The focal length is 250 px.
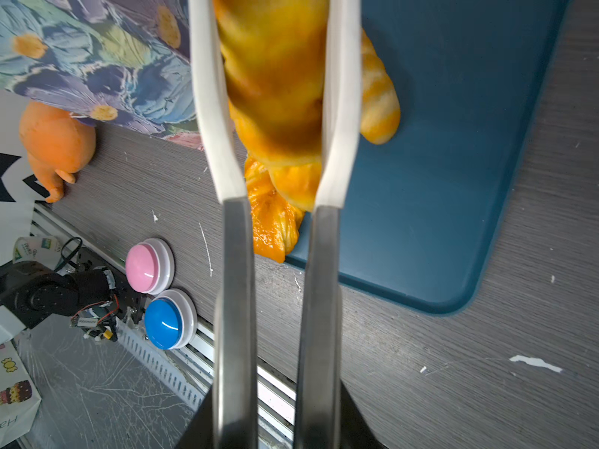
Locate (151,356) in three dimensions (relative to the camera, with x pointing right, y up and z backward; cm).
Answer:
(-25.1, -21.0, -40.5)

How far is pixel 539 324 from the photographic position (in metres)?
0.240

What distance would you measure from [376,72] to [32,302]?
0.498 m

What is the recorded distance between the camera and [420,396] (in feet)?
0.894

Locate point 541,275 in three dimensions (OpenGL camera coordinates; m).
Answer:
(0.210, -0.042, -0.240)

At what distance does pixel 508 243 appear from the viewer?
9.74 inches

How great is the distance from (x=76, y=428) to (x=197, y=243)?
0.506m

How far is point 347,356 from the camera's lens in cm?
29.8

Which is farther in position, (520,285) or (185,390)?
(185,390)

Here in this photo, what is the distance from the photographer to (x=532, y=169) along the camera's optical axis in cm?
24.1

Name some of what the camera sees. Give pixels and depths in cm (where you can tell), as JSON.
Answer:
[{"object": "blue tray", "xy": [459, 156], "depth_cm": 25.4}, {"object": "braided loaf", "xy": [272, 228], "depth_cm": 28.0}, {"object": "orange plush toy", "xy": [55, 140], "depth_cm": 37.6}, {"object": "striped croissant", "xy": [272, 77]}]

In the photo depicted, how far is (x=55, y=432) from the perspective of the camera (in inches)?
20.39

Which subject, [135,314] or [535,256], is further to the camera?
[135,314]

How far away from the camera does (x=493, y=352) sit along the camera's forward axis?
9.91 inches

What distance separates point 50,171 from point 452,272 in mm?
682

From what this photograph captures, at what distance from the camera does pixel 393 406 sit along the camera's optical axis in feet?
0.924

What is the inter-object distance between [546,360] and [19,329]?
0.601 m

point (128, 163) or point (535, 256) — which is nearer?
point (535, 256)
